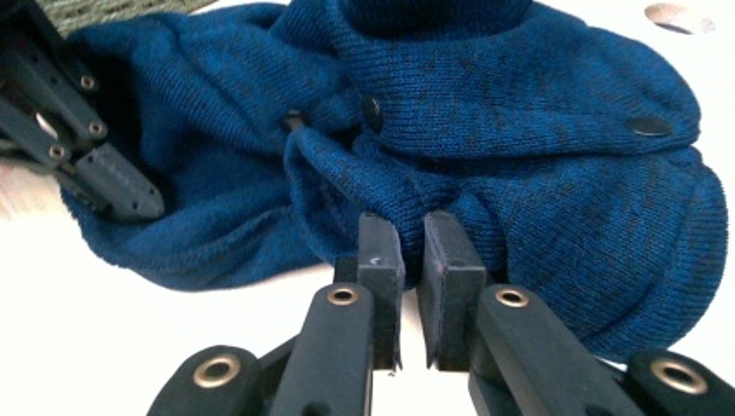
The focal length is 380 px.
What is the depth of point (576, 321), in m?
0.10
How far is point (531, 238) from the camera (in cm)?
9.6
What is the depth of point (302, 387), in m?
0.05
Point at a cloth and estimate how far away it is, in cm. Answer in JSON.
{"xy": [474, 103], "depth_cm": 11.2}
